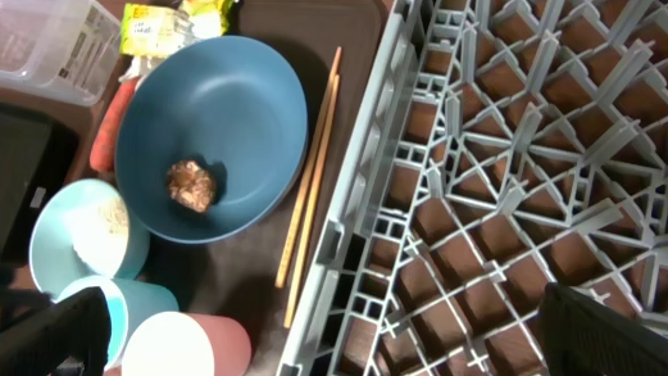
[INFO] gripper tip distance to the light blue cup at pixel (58, 267) (mm): 437
[INFO] distance, fingertips to the brown tray at pixel (307, 21) (mm): 400
[INFO] sideways alignment to the blue bowl at pixel (218, 111) (mm; use signs: + is right): -117
[INFO] TCP to the blue bowl at pixel (218, 111) along tool axis (mm): 355
